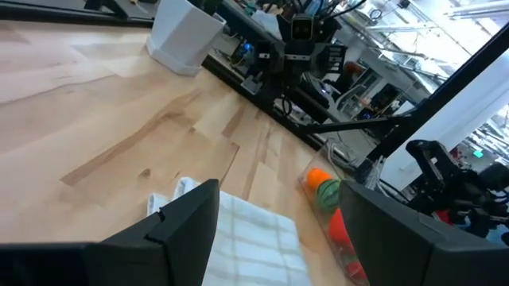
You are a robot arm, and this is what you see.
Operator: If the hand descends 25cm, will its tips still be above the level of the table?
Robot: no
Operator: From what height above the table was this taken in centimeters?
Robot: 19.2
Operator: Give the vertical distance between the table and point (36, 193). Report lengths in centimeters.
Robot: 0.0
